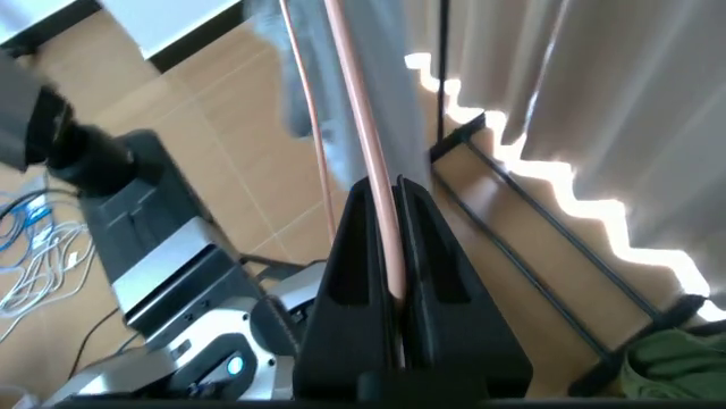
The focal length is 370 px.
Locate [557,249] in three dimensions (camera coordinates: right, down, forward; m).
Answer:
(0.514, 0.110, 0.969)

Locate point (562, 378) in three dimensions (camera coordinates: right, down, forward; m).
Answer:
(0.467, 0.399, 0.857)

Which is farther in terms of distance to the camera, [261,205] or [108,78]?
[108,78]

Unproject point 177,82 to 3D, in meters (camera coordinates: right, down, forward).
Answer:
(-0.774, -0.524, 1.543)

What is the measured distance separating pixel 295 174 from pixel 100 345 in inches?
30.09

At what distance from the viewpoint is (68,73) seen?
1.78 m

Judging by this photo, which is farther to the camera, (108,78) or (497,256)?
(108,78)

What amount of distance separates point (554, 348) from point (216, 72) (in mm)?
1516

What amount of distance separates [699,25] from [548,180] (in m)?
0.53

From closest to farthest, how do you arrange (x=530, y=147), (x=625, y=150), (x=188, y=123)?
(x=625, y=150)
(x=530, y=147)
(x=188, y=123)

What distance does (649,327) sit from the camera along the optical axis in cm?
84.5

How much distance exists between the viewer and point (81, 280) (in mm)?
1171

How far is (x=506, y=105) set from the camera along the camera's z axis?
3.415ft

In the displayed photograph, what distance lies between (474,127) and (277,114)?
2.279ft

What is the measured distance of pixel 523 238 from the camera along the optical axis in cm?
100.1

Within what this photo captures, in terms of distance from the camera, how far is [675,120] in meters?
0.69

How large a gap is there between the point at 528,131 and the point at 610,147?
216 millimetres

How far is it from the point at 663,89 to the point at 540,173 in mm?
414

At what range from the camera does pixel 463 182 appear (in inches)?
43.46

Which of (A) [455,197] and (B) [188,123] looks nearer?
(A) [455,197]

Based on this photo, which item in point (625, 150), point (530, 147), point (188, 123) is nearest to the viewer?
point (625, 150)

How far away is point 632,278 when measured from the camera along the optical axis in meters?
0.90

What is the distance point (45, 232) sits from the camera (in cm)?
128.4
